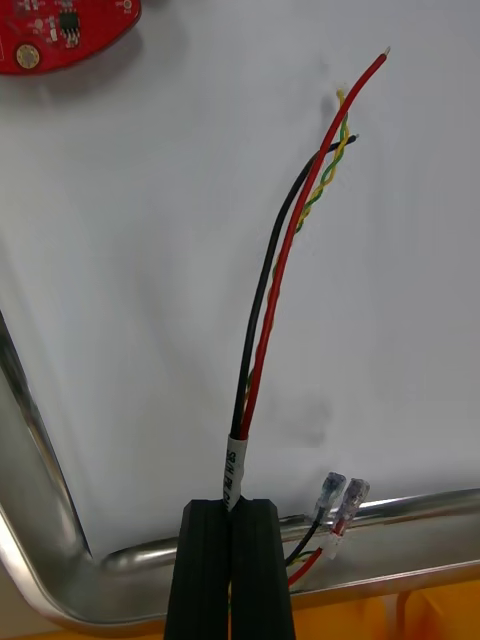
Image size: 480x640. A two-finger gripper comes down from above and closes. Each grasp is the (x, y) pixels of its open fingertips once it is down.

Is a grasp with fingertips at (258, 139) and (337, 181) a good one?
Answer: No

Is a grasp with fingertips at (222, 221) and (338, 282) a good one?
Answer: Yes

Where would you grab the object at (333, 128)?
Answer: [[223, 215], [343, 268]]

